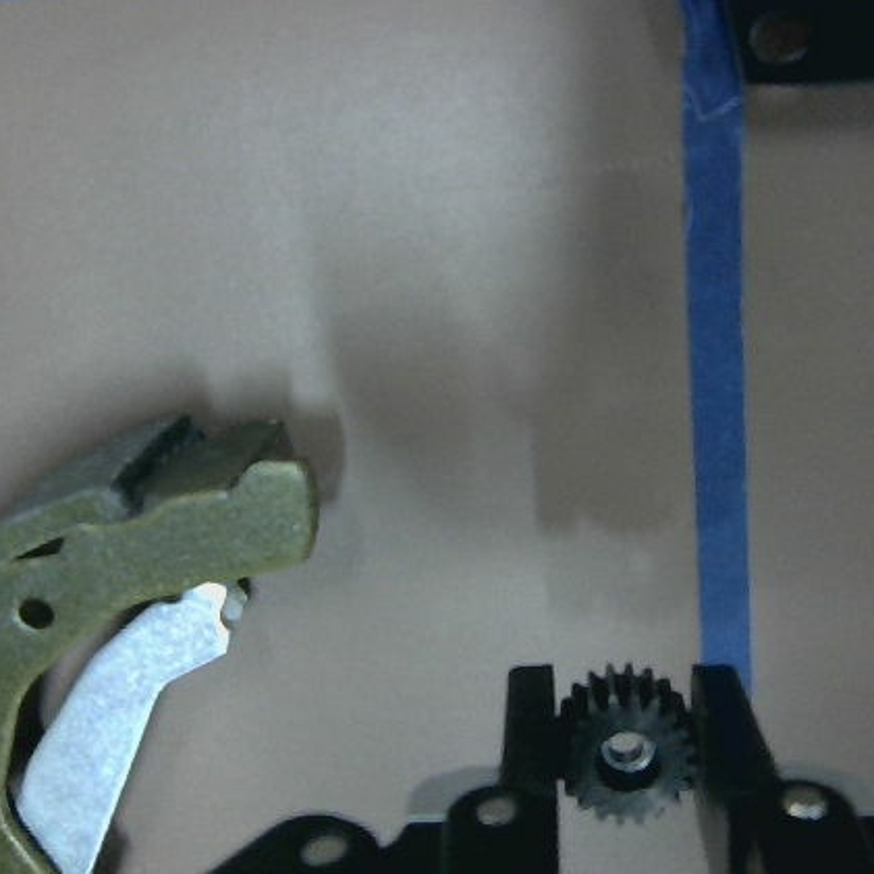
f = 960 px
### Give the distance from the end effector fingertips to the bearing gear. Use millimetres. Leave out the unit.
12

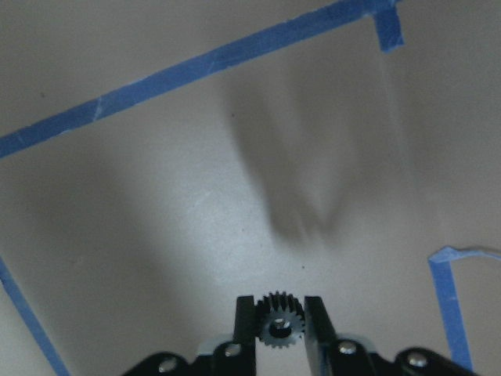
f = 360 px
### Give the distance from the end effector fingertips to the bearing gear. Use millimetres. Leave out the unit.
16

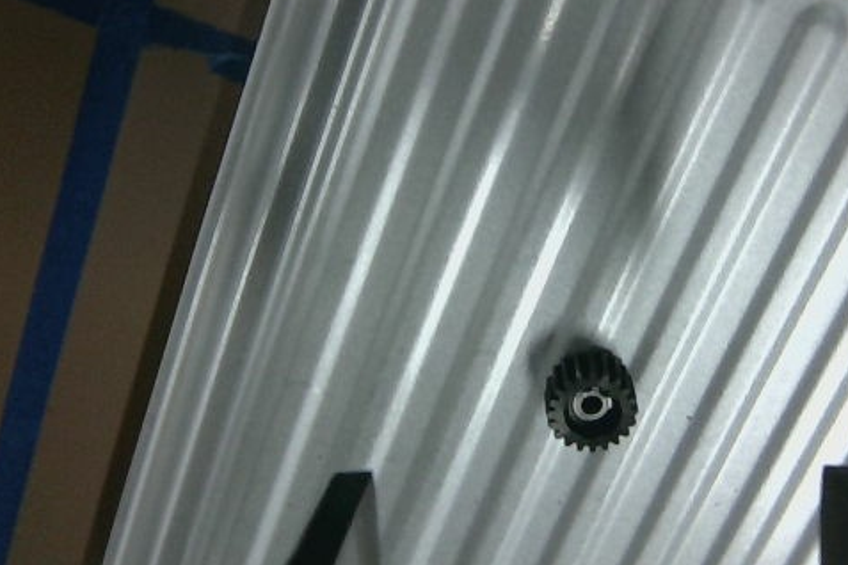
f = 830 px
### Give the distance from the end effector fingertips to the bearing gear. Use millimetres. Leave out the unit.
36

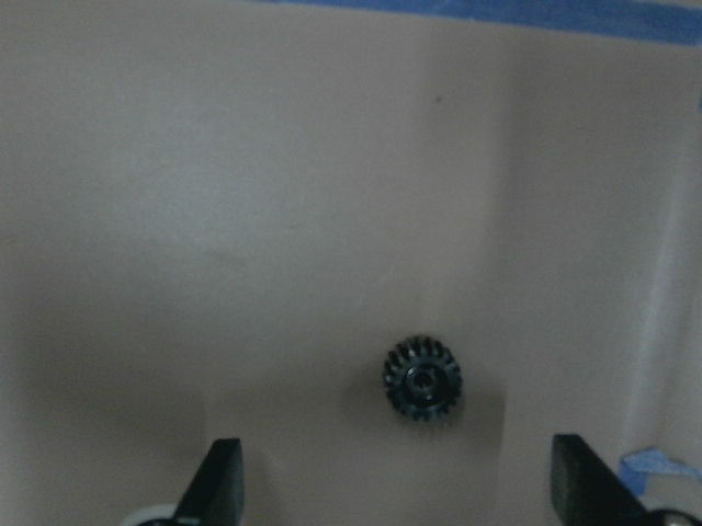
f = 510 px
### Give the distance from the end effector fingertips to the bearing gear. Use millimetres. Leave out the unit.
31

